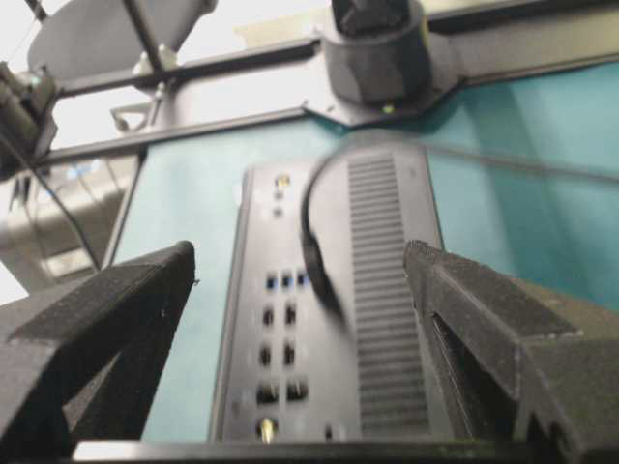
<question>please estimate depth for the spot at [330, 378]</question>
<answer>Roughly 29.1cm.</answer>
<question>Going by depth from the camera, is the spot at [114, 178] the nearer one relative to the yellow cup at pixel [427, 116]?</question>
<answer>Yellow cup not visible.</answer>
<question>depth from camera for the spot at [179, 112]</question>
<answer>Roughly 86.3cm.</answer>
